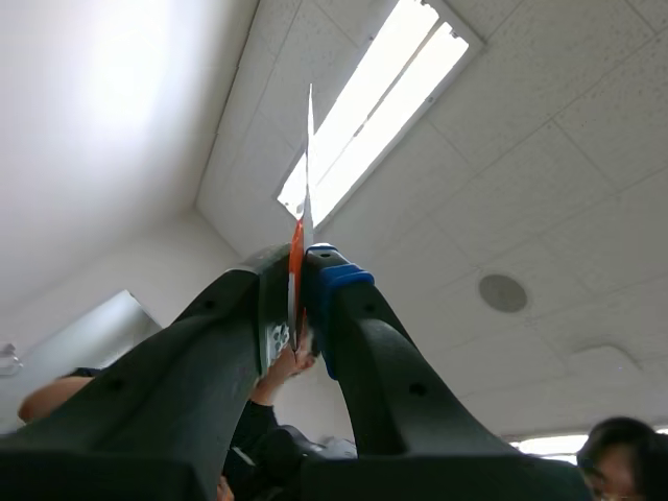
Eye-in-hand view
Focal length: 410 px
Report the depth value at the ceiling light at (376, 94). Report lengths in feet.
4.6 feet

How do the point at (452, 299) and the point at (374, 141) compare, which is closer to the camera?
the point at (374, 141)

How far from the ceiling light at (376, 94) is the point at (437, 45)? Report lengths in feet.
0.9 feet

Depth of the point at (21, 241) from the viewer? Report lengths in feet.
5.3 feet

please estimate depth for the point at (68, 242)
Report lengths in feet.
6.1 feet

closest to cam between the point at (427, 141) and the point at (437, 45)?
the point at (437, 45)

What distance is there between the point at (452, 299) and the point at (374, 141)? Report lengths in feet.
2.5 feet

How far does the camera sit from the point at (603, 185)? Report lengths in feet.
3.9 feet

